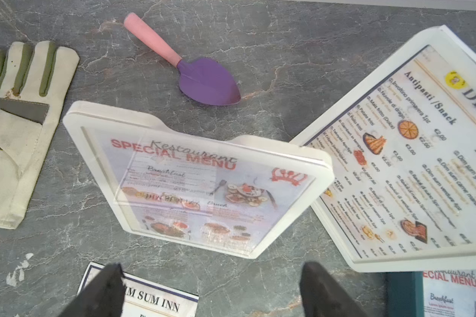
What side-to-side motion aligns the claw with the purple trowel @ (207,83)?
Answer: 0.2 cm to the right
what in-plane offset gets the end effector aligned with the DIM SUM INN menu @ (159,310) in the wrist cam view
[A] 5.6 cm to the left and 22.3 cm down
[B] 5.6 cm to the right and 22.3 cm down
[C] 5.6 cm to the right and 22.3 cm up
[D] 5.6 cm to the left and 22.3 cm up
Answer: [A]
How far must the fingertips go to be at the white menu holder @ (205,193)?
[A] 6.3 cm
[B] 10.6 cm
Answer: [B]
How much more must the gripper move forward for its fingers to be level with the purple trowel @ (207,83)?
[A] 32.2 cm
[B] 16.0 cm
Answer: [A]
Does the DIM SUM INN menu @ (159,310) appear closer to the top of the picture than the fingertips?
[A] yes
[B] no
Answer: [B]
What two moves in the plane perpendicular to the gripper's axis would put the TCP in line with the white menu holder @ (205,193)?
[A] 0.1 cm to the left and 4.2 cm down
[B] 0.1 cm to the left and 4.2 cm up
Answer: [A]
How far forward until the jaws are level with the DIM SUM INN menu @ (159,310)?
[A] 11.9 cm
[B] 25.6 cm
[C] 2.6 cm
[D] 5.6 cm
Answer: [A]
